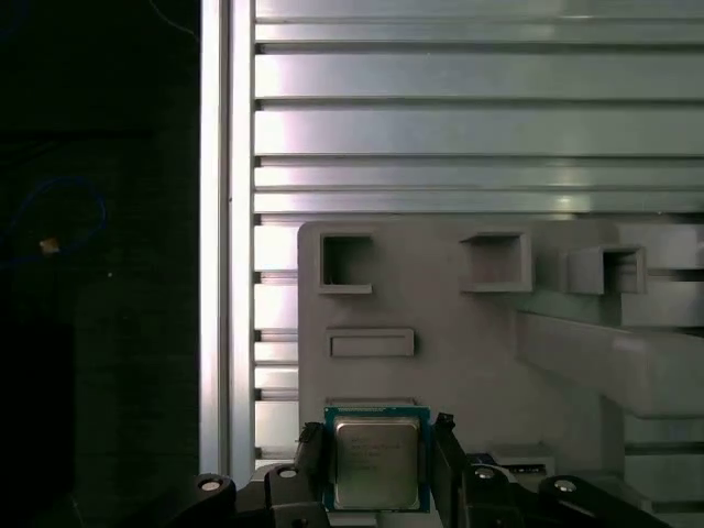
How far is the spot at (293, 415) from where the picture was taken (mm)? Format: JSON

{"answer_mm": 296}

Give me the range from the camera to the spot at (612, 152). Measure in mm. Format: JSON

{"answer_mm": 301}

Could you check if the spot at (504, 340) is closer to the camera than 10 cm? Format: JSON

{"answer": false}

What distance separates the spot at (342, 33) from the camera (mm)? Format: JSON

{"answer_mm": 303}

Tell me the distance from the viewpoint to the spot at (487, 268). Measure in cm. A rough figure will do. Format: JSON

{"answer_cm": 29}

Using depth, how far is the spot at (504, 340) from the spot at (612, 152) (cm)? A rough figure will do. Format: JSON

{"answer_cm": 15}

